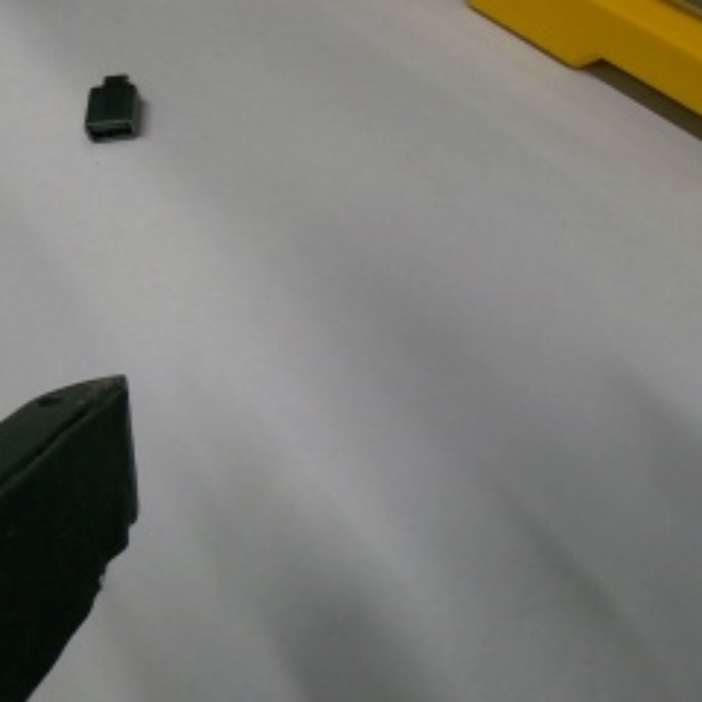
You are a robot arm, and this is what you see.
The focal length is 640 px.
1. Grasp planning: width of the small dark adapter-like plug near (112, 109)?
About 0.015 meters.
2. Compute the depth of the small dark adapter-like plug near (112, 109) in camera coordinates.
Roughly 0.191 meters.
